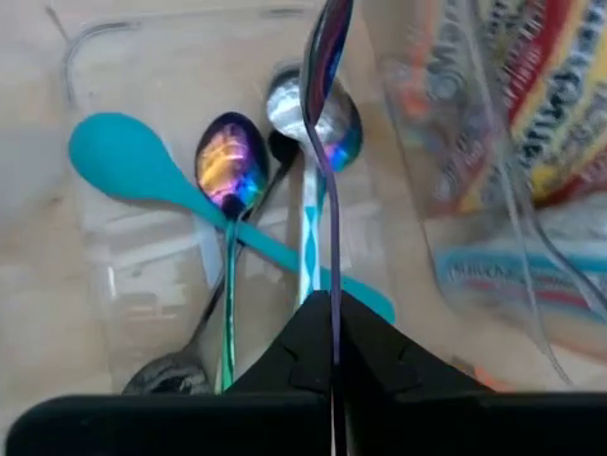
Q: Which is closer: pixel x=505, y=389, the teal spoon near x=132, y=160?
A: The teal spoon near x=132, y=160
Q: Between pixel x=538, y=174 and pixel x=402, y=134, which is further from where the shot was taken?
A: Pixel x=402, y=134
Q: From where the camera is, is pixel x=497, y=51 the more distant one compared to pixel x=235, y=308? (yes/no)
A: No
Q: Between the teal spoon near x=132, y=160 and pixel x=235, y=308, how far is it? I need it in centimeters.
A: 8.2 centimeters
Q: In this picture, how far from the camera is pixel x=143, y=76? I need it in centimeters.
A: 20.0 centimeters
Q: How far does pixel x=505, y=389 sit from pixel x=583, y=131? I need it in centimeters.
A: 14.0 centimeters
